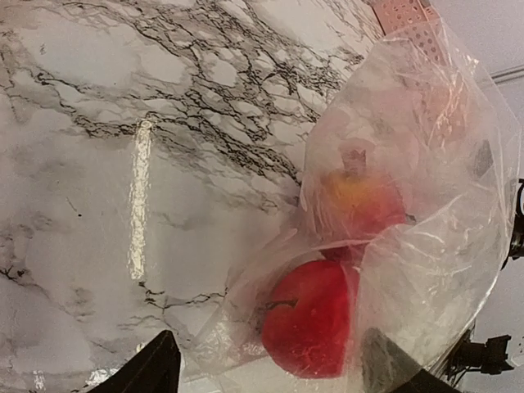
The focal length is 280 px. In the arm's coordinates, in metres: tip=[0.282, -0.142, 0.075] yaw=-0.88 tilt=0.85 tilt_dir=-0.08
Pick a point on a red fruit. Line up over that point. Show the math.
Red fruit: at (306, 337)
Spot straight below the gripper: (194, 307)
Gap right in the image ≈ 0.040 m
Gap up in the image ≈ -0.013 m
Image right, in the arm's axes = (cos(yaw), sin(yaw)) = (cos(-0.88), sin(-0.88)) = (0.637, -0.771)
Image up, in the arm's axes = (-sin(yaw), cos(yaw)) = (0.771, 0.637)
Move = gap right × image right + gap up × image up = 0.040 × (0.637, -0.771) + (-0.013) × (0.771, 0.637) = (0.015, -0.039) m
Target = tip + move = (0.282, -0.142) + (0.015, -0.039) = (0.297, -0.181) m
Length of the move = √(0.015² + (-0.039)²) = 0.042 m
Already lined up (within 0.02 m)? 0.042 ≥ 0.02, so no
